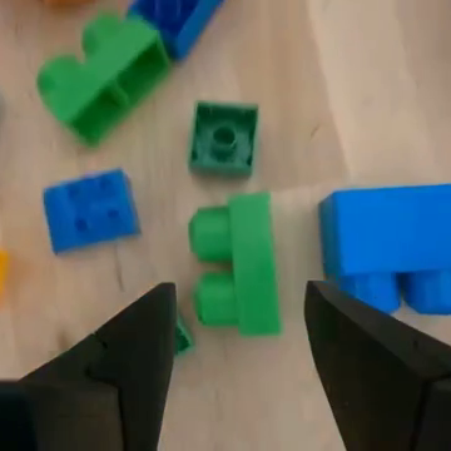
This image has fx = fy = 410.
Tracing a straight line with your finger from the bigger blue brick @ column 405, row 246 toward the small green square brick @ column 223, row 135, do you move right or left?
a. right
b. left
b
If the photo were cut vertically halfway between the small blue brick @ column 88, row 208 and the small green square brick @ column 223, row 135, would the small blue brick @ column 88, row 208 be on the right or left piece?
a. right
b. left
b
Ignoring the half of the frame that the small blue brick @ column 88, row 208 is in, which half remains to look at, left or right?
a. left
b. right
b
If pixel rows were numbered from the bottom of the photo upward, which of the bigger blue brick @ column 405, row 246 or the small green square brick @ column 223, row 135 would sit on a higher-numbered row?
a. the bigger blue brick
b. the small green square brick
b
